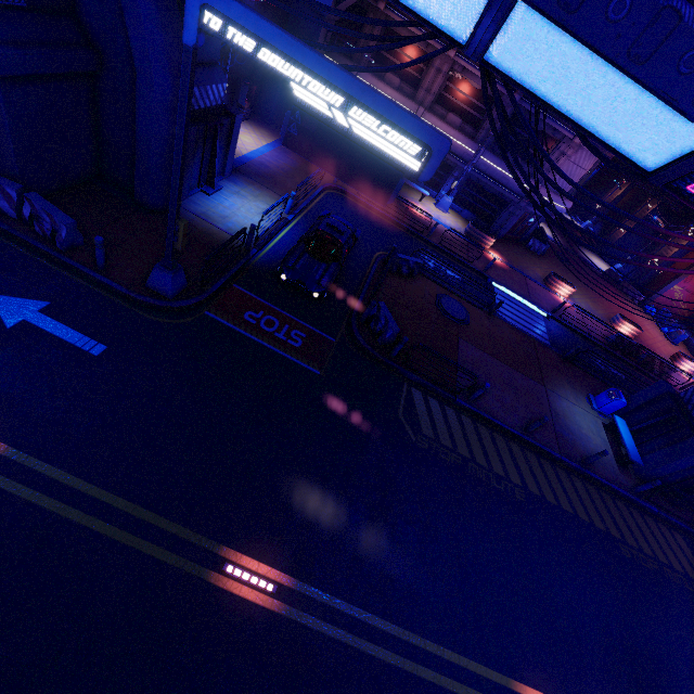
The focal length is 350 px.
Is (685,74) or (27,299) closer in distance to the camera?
(685,74)

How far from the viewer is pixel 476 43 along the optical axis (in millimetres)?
7082

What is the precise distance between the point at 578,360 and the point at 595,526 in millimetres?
11126

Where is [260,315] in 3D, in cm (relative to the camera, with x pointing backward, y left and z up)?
(-1198, 298, 110)

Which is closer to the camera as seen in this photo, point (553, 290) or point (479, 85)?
point (479, 85)

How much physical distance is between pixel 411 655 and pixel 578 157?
2946 cm

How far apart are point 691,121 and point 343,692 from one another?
12601mm

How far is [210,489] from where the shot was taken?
7914 millimetres

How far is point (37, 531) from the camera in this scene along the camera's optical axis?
6270 mm

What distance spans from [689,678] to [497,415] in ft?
29.1

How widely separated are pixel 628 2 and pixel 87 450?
1295 centimetres

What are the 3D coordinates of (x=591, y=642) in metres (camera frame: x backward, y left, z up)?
(-9.59, -6.76, -8.16)

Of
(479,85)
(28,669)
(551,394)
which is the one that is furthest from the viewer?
(479,85)

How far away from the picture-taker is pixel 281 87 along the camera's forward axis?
2139 centimetres

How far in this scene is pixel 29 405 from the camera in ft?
24.4

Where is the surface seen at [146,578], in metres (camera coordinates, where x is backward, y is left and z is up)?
(-6.51, 3.75, -4.34)

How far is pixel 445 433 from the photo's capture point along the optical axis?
12.2m

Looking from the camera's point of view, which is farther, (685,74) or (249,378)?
(249,378)

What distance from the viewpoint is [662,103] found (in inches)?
255

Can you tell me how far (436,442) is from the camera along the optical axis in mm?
11750

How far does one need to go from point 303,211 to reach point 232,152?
405 centimetres

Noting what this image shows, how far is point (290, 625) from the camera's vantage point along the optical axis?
275 inches

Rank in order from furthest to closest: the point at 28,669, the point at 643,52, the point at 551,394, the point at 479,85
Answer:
the point at 479,85
the point at 551,394
the point at 643,52
the point at 28,669
